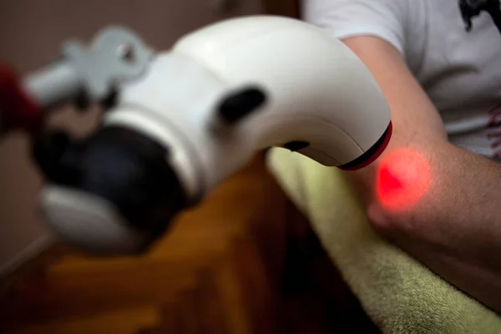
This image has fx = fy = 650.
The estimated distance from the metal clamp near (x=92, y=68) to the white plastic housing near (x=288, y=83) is 126 mm.
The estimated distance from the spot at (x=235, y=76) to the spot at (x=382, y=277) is 298 mm.
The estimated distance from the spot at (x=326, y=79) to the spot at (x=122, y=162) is 162 mm.
